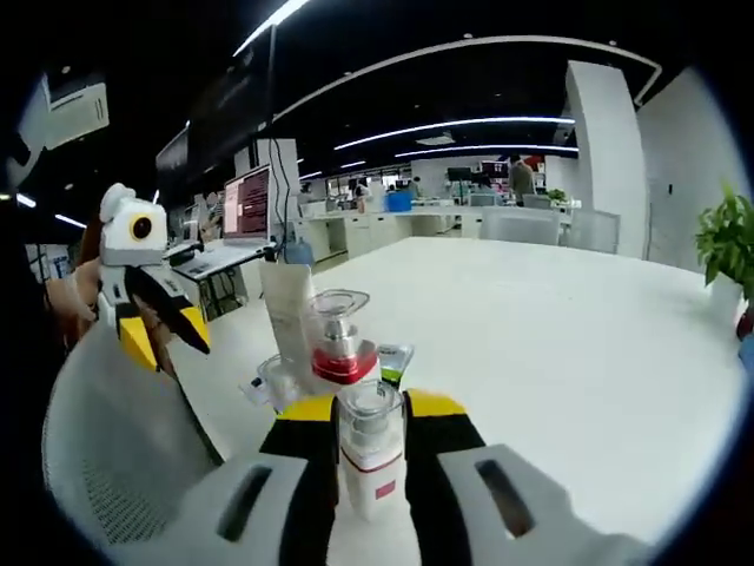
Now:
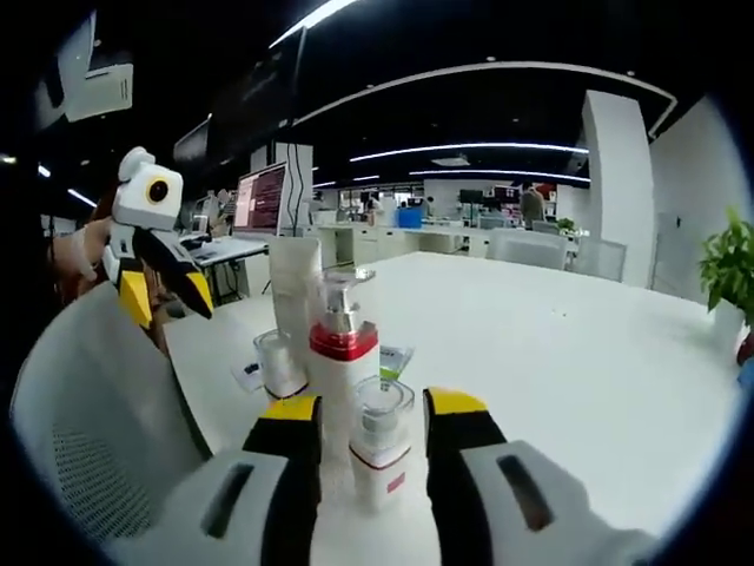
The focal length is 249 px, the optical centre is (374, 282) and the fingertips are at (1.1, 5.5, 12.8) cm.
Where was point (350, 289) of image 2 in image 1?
[346, 318]
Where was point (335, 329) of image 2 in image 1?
[334, 354]
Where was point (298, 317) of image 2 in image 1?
[298, 342]
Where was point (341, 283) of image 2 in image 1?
[336, 314]
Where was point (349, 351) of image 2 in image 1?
[350, 376]
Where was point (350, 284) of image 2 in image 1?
[346, 314]
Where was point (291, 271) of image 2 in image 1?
[285, 298]
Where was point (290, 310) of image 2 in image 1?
[289, 335]
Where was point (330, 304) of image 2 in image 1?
[327, 332]
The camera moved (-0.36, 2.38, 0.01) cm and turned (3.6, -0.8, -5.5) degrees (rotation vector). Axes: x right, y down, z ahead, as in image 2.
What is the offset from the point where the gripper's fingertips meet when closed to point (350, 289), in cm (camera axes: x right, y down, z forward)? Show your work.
Same point in image 1: (346, 318)
Lens distortion: small
Corrected for the turn = (346, 318) rotated by (-3.6, 0.8, 5.5) degrees = (345, 331)
Parallax in y = 331 − 289 = 42 px
Pixels from centre = 331 − 282 = 49 px
Depth = (focal length × move down − pixels from centre × move ahead) ÷ parallax = (249 × 2.38 − 49 × 0.01) ÷ 42 = (592.62 − 0.49) ÷ 42 = 592.13 ÷ 42 = 14.1 cm
Right of the camera = (x − centre x) × depth ÷ focal length = (350 − 374) × 14.1 ÷ 249 = -1.4 cm
Down from the camera = (y − centre y) × depth ÷ focal length = (289 − 282) × 14.1 ÷ 249 = 0.4 cm
From the fingertips = (right, down, depth) − fingertips = (-1.4, 0.4, 14.1) − (1.1, 5.5, 12.8) = (-2.5, -5.1, 1.3) cm
Between the fingers? no
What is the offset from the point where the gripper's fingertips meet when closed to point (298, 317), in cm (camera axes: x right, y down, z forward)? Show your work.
Same point in image 1: (298, 342)
Lens distortion: small
Corrected for the turn = (298, 342) rotated by (-3.6, 0.8, 5.5) degrees = (294, 351)
Parallax in y = 351 − 317 = 34 px
Pixels from centre = 351 − 282 = 69 px
Depth = (focal length × move down − pixels from centre × move ahead) ÷ parallax = (249 × 2.38 − 69 × 0.01) ÷ 34 = (592.62 − 0.69) ÷ 34 = 591.93 ÷ 34 = 17.4 cm
Right of the camera ≈ -5.5 cm
Down from the camera ≈ 2.6 cm
From the fingertips = (right, down, depth) − fingertips = (-5.5, 2.6, 17.4) − (1.1, 5.5, 12.8) = (-6.6, -2.9, 4.6) cm
Between the fingers? no
